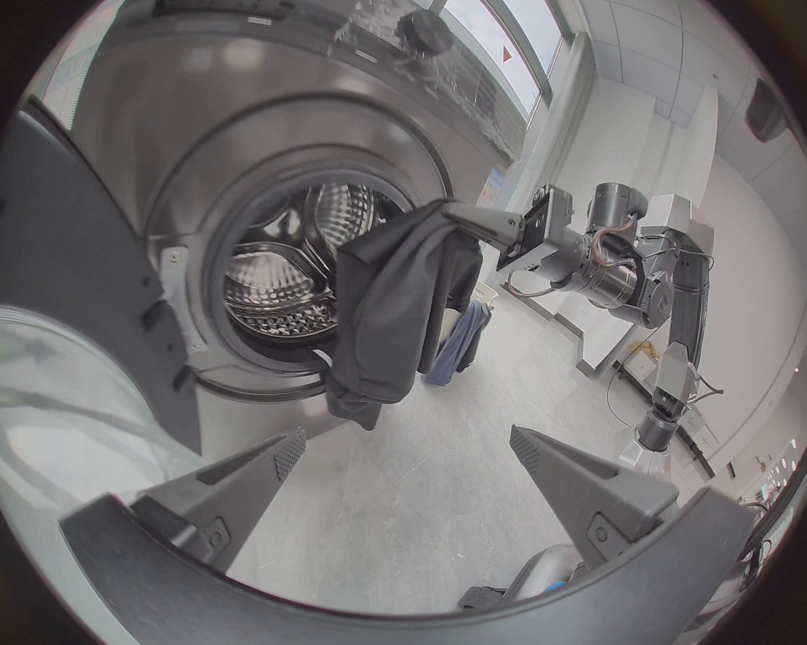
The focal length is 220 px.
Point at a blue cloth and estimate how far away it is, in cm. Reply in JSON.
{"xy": [457, 340], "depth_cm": 74.5}
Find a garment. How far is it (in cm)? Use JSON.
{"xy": [391, 303], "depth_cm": 18.5}
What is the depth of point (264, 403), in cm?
31.3
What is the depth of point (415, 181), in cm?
25.7
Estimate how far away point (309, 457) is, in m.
0.485
